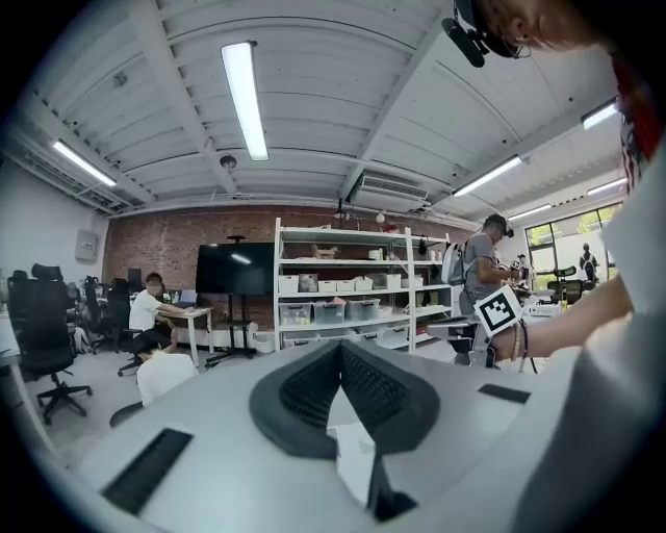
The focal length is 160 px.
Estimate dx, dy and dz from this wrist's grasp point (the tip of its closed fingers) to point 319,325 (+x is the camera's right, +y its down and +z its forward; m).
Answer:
(-0.227, 0.716, 1.810)

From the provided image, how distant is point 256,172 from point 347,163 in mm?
1428

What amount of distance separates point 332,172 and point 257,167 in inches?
46.00

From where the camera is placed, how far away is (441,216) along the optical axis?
9.694ft

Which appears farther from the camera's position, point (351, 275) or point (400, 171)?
point (351, 275)

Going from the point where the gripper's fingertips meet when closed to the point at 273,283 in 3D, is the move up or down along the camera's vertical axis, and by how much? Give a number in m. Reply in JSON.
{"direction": "down", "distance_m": 0.198}

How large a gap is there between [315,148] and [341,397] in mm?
2903

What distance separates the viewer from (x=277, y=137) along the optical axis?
1.533 metres

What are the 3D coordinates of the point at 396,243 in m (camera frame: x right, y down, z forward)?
(1.092, -0.402, 2.753)

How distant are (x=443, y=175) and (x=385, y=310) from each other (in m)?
2.469

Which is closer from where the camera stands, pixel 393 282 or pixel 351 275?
pixel 393 282

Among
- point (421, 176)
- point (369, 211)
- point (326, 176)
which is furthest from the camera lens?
point (369, 211)

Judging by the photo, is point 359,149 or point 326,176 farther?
point 326,176

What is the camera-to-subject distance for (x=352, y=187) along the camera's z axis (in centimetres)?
248.5

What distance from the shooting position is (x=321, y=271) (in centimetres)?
257.5

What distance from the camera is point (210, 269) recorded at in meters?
1.849

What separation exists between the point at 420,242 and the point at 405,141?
1.538 metres

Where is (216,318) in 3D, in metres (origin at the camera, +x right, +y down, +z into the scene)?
(-1.946, 0.860, 2.110)

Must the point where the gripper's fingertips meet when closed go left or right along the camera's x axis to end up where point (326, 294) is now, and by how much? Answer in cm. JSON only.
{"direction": "left", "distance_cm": 14.9}

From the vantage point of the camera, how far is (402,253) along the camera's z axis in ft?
9.727

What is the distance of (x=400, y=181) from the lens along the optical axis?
2.415m

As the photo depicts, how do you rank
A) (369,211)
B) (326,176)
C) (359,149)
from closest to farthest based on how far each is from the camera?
(359,149)
(326,176)
(369,211)

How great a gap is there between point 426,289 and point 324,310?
1722mm

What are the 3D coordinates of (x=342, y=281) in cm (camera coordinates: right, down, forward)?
(7.4, 21.7, 204.3)

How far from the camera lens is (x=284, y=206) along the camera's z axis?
2636 mm

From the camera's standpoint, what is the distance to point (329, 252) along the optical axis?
212.0cm

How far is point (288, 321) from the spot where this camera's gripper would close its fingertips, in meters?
2.003
